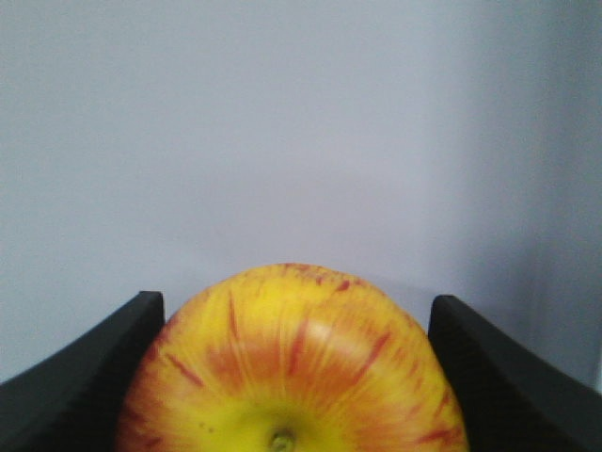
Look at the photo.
Relative to the camera, the apple located at x=292, y=367 sits at a depth of 8.6 cm.
The segment joining the point at x=421, y=151 and the apple located at x=292, y=367 has a length of 8.2 cm.
Out of the point at x=474, y=315 and the point at x=251, y=156, closest to the camera is the point at x=474, y=315.
Of the point at x=577, y=281 and the point at x=499, y=369, the camera is closer to the point at x=499, y=369.
The nearer to the camera, of the point at x=265, y=422 and the point at x=421, y=151, is the point at x=265, y=422.
From where the picture was taken, the point at x=54, y=363 is about 8.1 cm away.
The direct distance between the point at x=265, y=422 and the point at x=499, y=369 works out to 4.3 cm.
